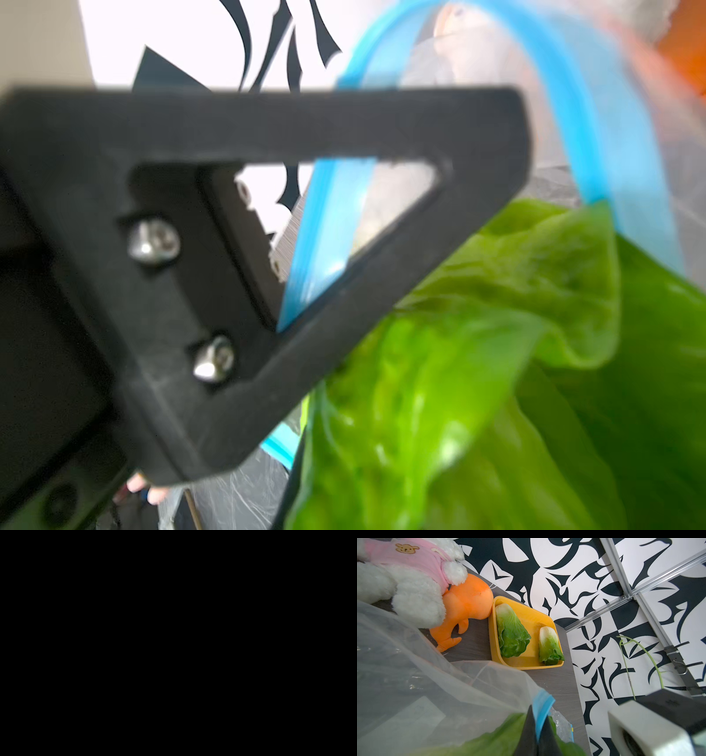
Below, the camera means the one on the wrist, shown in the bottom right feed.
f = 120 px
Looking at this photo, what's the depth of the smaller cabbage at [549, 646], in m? around 0.503 m
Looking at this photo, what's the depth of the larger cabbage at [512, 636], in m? around 0.341 m
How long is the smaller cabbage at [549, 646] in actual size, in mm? around 169 mm
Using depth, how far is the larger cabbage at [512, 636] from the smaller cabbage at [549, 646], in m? around 0.207 m
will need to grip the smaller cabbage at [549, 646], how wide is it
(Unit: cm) around 9.6 cm
